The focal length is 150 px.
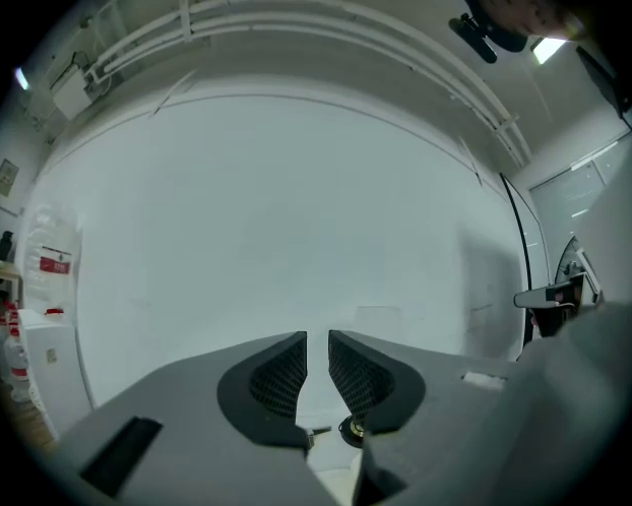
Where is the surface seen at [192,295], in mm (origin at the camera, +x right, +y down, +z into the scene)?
(-365, 125, 377)

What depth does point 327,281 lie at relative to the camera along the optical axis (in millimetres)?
459

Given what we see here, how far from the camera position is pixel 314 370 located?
15.14 inches

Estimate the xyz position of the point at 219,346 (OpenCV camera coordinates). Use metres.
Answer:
(-0.273, 0.266, 0.356)

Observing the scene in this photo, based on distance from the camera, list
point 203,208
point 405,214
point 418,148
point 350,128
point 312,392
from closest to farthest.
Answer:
1. point 312,392
2. point 203,208
3. point 405,214
4. point 350,128
5. point 418,148

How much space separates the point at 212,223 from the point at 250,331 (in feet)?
1.160

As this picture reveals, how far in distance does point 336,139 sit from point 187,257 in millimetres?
771

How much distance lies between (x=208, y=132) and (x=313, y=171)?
548mm

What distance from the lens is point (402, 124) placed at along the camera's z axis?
2.625 feet

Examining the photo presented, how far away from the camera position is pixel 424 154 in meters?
0.745

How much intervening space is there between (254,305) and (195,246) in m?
0.264

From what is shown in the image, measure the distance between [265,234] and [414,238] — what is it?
0.568 metres

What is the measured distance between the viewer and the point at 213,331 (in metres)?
0.364

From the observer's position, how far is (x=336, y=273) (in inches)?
18.50

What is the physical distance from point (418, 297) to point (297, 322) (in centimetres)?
45.0

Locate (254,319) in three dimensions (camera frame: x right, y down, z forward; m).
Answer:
(-0.173, 0.187, 0.395)

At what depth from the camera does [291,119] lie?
0.608 metres

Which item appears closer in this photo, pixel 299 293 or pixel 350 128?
pixel 299 293

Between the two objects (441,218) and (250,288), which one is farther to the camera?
(441,218)

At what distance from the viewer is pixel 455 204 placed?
2.276 ft

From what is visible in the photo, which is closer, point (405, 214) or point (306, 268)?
point (306, 268)

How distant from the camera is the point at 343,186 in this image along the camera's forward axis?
1.824 ft

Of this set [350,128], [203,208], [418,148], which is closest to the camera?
[203,208]
